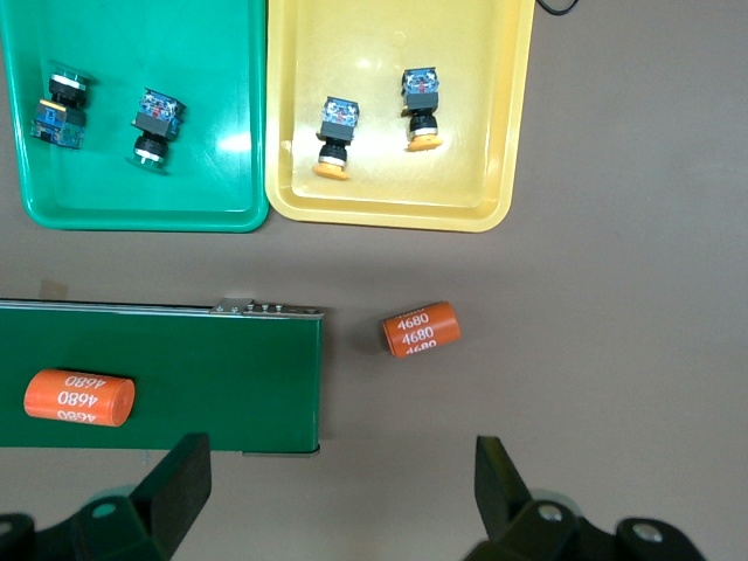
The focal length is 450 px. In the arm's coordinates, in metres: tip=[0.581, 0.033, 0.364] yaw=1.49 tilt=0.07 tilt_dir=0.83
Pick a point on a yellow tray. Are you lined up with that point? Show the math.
Yellow tray: at (348, 49)
Where the gripper would land: (347, 284)
Gap right in the image ~ 0.007 m
Gap up in the image ~ 0.254 m
Image right, in the arm's axes = (cos(yaw), sin(yaw)) = (cos(1.49), sin(1.49)) = (0.081, 0.997)
Image up, in the arm's axes = (-sin(yaw), cos(yaw)) = (-0.997, 0.081)
Move = gap right * image right + gap up * image up = 0.007 * (0.081, 0.997) + 0.254 * (-0.997, 0.081) = (-0.253, 0.028) m
Target = tip + move = (0.581, 0.033) + (-0.253, 0.028) = (0.328, 0.061) m
Length of the move = sqrt((-0.253)**2 + 0.028**2) = 0.255 m
Lined up (within 0.02 m)? 0.255 >= 0.02, so no
